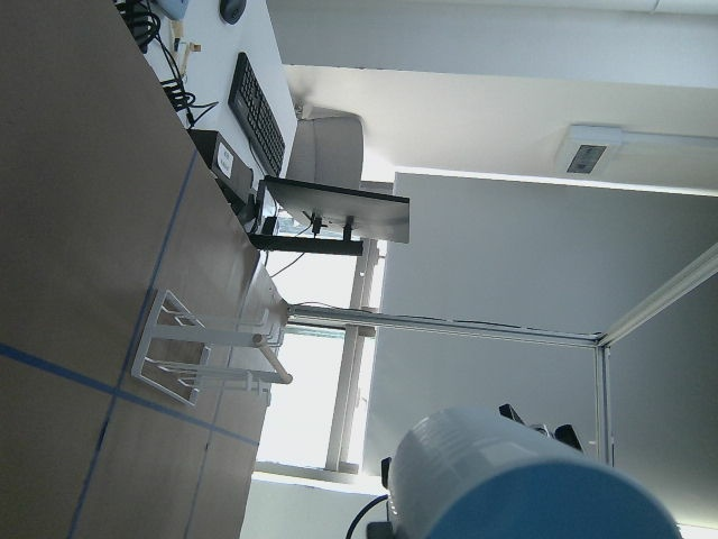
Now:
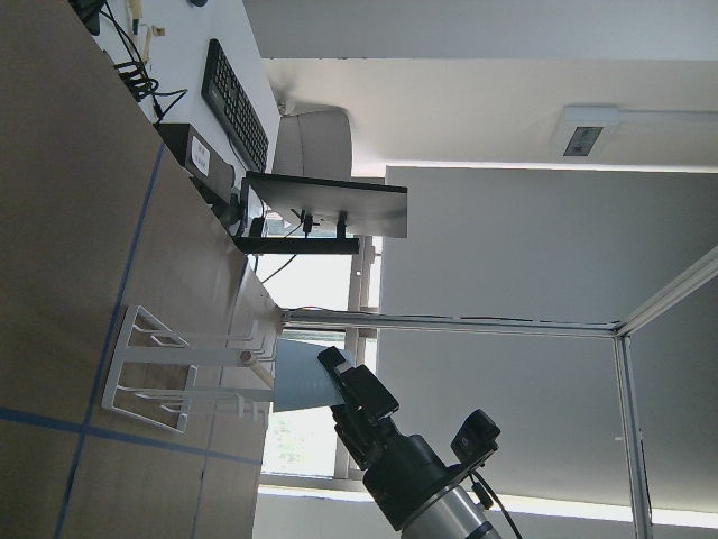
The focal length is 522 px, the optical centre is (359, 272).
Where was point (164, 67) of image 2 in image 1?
[197, 80]
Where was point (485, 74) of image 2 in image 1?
[495, 91]
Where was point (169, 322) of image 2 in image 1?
[190, 306]
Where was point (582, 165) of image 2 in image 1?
[585, 182]
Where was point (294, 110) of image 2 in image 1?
[310, 115]
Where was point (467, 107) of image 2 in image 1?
[476, 120]
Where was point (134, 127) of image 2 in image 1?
[172, 134]
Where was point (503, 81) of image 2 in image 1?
[511, 98]
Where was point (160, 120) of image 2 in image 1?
[192, 127]
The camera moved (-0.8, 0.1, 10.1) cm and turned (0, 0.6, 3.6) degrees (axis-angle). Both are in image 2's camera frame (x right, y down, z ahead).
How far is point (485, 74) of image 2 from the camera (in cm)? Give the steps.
In image 1: (495, 91)
Lens distortion: small
With the camera's turn undone = (495, 91) rotated by (0, -0.6, -3.6) degrees = (478, 83)
Disparity in y = 83 - 74 = 9 px, too small to triangulate
Estimated depth ≈ 226.5 cm
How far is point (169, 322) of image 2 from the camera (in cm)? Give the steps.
In image 1: (190, 306)
Lens distortion: small
With the camera's turn undone = (190, 306) rotated by (0, -0.6, -3.6) degrees = (186, 317)
Disparity in x = 186 - 169 = 17 px
Pixels from centre = 186 - 359 = -173 px
Depth = (focal length × move right - pixels from centre × move ahead) / disparity = (522 × (-0.8) - (-173) × 10.1) / 17 = (-417.6 - (-1747.3)) / 17 = 1329.7 / 17 = 78.2 cm
